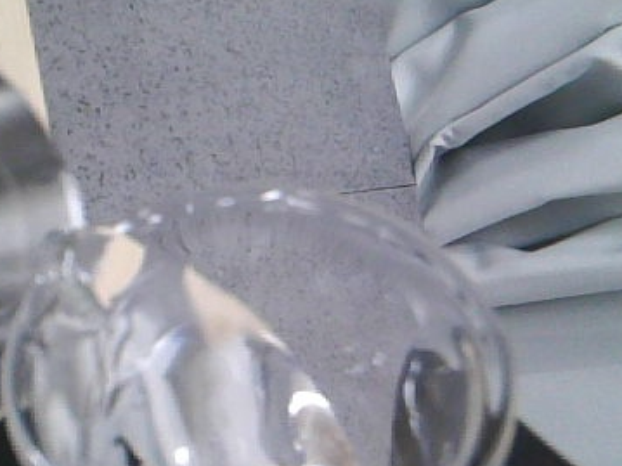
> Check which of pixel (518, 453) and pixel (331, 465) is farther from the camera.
Pixel (331, 465).
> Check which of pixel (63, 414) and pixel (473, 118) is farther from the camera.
Pixel (473, 118).
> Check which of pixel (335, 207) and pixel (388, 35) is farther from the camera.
Pixel (388, 35).
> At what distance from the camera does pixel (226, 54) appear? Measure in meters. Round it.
Approximately 0.39 meters.
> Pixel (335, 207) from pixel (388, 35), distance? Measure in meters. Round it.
Approximately 0.41 meters.
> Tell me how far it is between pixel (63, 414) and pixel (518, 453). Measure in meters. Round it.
Approximately 0.05 meters.
